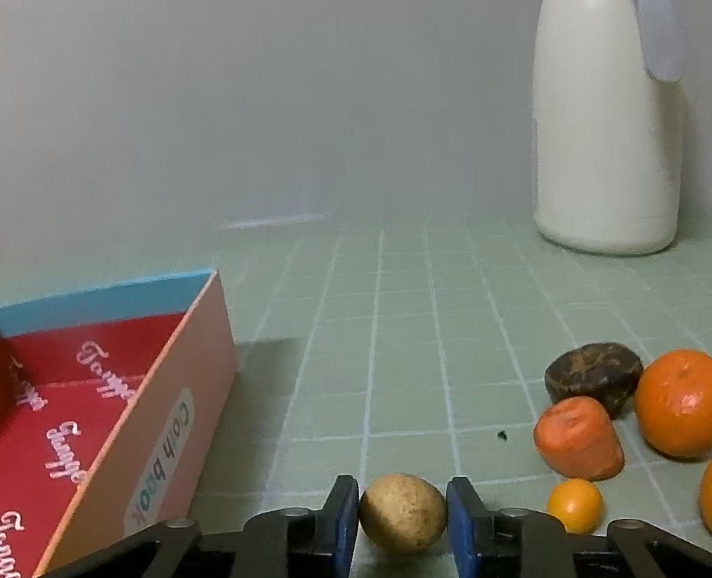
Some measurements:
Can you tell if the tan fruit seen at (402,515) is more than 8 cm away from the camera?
Yes
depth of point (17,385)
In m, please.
Close to 0.286 m.
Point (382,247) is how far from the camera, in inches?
Roughly 18.0 in.
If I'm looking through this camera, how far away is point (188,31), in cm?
It's about 48.4 cm away.
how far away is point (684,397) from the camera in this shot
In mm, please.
It's roughly 161 mm from the lens.
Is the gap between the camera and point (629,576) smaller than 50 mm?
No
